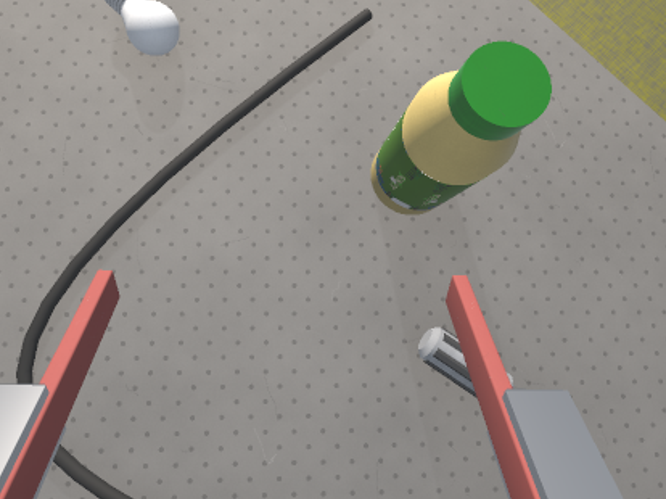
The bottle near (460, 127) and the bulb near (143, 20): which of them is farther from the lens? bulb
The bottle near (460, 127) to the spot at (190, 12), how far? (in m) 0.187
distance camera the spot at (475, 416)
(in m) 0.259
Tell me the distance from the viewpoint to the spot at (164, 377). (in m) 0.243
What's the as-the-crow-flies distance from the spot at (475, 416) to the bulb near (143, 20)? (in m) 0.267
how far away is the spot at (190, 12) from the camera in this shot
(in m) 0.265
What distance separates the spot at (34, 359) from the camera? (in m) 0.234
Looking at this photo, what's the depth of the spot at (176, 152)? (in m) 0.255
